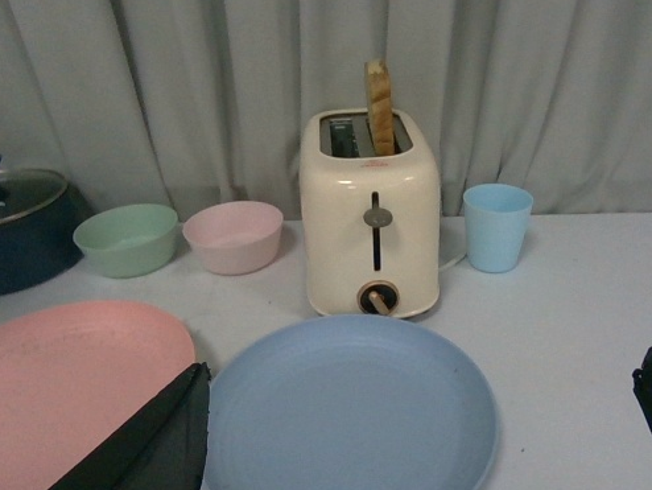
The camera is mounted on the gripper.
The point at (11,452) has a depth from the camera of 16 inches.
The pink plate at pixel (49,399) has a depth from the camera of 18 inches.
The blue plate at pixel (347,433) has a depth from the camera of 16 inches.
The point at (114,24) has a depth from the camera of 23 inches.
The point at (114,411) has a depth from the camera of 17 inches.
